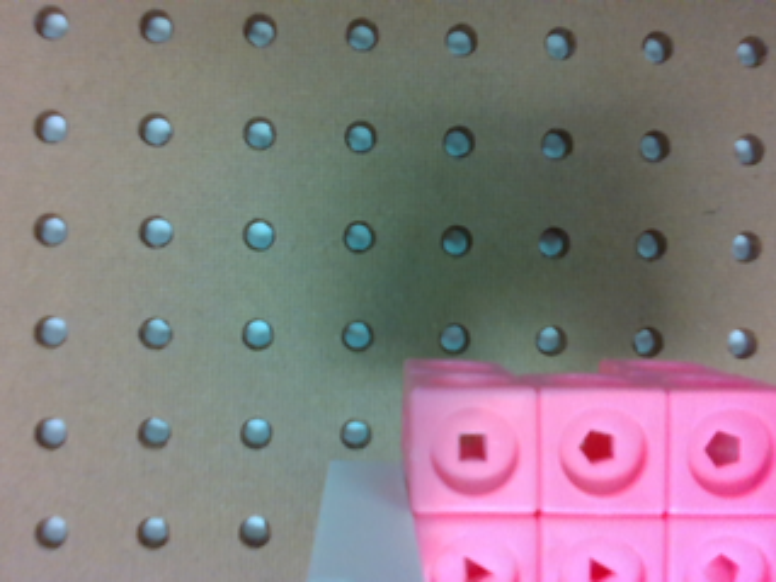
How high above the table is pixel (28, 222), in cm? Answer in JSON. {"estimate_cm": 0.0}
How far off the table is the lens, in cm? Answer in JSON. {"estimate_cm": 19.0}
